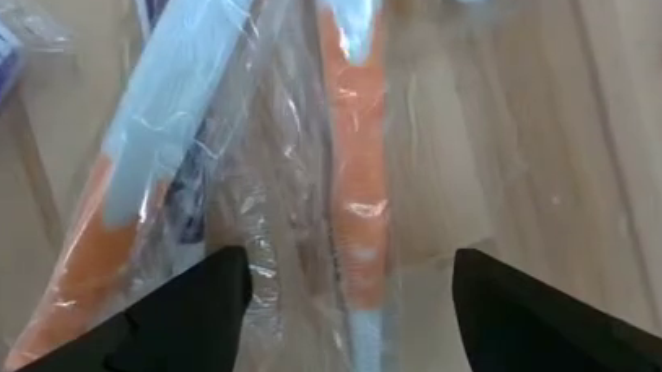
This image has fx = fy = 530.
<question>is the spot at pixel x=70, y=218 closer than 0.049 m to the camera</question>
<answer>nope</answer>
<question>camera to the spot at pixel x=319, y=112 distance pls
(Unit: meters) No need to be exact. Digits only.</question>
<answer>0.09</answer>
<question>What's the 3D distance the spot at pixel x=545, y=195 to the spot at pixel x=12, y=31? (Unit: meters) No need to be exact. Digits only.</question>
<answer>0.09</answer>
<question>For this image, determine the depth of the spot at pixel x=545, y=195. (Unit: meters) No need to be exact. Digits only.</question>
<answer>0.10</answer>
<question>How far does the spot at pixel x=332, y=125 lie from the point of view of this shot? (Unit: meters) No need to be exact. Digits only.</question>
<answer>0.09</answer>
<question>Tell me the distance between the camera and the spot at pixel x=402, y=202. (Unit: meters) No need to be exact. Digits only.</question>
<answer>0.09</answer>
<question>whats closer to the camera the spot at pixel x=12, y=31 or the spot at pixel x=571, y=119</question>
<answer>spot at pixel x=12, y=31</answer>
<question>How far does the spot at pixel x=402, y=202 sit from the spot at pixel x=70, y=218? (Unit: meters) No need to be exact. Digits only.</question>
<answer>0.05</answer>
